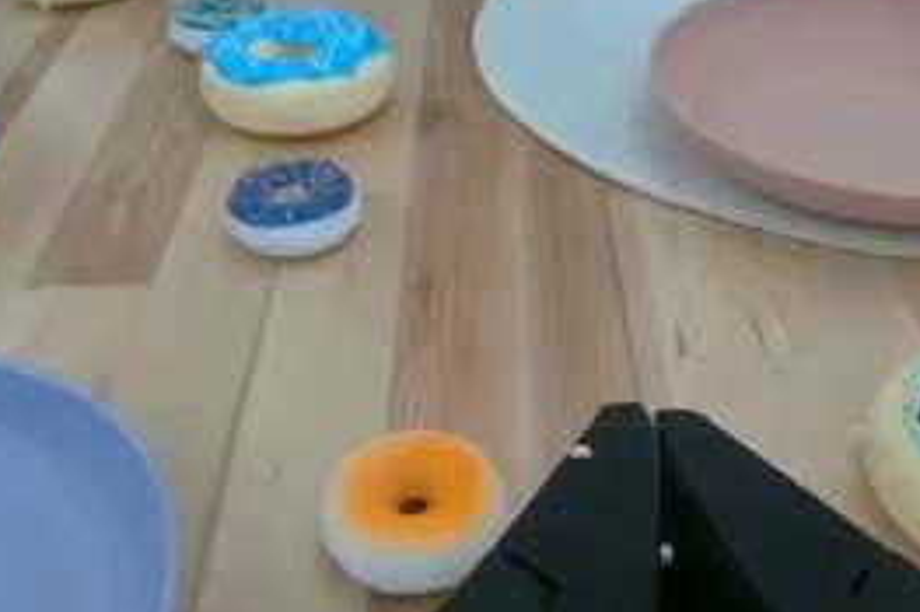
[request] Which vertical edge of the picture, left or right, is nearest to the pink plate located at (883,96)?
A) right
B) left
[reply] A)
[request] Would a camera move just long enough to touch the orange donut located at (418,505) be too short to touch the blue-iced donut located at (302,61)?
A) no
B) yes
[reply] B)
